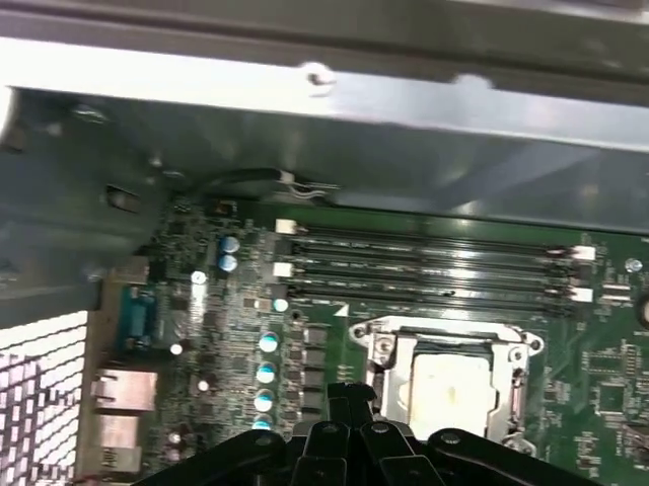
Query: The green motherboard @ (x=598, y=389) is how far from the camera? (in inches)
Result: Approximately 8.4 in
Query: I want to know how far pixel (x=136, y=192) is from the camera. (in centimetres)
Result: Approximately 13.1 cm
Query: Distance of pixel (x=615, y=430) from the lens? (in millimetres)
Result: Approximately 212 mm
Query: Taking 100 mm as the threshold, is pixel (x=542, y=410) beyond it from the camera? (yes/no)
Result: Yes
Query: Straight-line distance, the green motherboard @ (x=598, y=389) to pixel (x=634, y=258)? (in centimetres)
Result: Approximately 7.3 cm
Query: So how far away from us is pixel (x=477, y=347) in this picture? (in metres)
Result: Approximately 0.204 m
